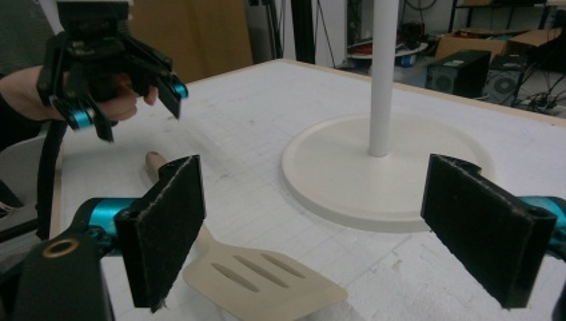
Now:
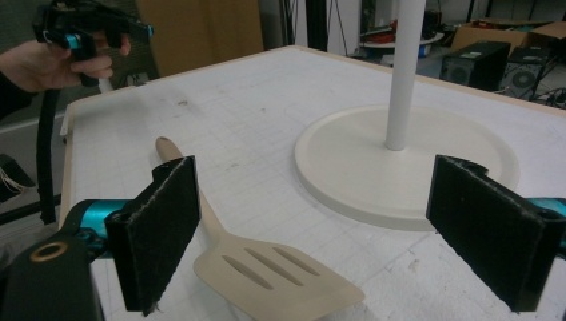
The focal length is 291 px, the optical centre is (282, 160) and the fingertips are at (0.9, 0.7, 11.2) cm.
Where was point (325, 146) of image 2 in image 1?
[311, 155]
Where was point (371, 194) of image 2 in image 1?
[356, 199]
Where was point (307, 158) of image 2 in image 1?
[294, 167]
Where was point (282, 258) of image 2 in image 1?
[269, 263]
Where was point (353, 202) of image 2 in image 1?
[338, 208]
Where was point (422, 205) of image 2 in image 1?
[405, 207]
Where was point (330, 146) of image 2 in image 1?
[316, 155]
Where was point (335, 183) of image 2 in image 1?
[321, 190]
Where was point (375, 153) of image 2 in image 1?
[360, 160]
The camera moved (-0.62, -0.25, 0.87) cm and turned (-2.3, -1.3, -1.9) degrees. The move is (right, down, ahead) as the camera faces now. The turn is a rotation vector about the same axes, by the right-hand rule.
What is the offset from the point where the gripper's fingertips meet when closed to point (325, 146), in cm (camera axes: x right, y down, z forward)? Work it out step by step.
In image 1: (311, 155)
Lens distortion: small
Without the rotation = (311, 155) rotated by (2.3, 1.3, 1.9) degrees = (318, 144)
Parallax in x = 318 - 325 = -7 px, too small to triangulate
Depth by eye ≈ 31.1 cm
Right of the camera = (x - centre x) × depth / focal length = (325 - 282) × 31.1 / 291 = 4.6 cm
Down from the camera = (y - centre y) × depth / focal length = (146 - 160) × 31.1 / 291 = -1.5 cm
Offset = (right, down, depth) - fingertips = (4.6, -1.5, 31.1) - (0.9, 0.7, 11.2) = (3.7, -2.2, 19.9) cm
If I closed now, would that point be between the fingertips? no
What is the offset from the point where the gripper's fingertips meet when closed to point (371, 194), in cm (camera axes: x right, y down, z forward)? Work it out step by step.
In image 1: (356, 199)
Lens distortion: small
Without the rotation = (356, 199) rotated by (2.3, 1.3, 1.9) degrees = (362, 190)
Parallax in x = 362 - 371 = -9 px, too small to triangulate
Depth by eye ≈ 24.2 cm
Right of the camera = (x - centre x) × depth / focal length = (371 - 282) × 24.2 / 291 = 7.4 cm
Down from the camera = (y - centre y) × depth / focal length = (194 - 160) × 24.2 / 291 = 2.8 cm
Offset = (right, down, depth) - fingertips = (7.4, 2.8, 24.2) - (0.9, 0.7, 11.2) = (6.5, 2.1, 13.0) cm
If I closed now, would that point be between the fingertips? no
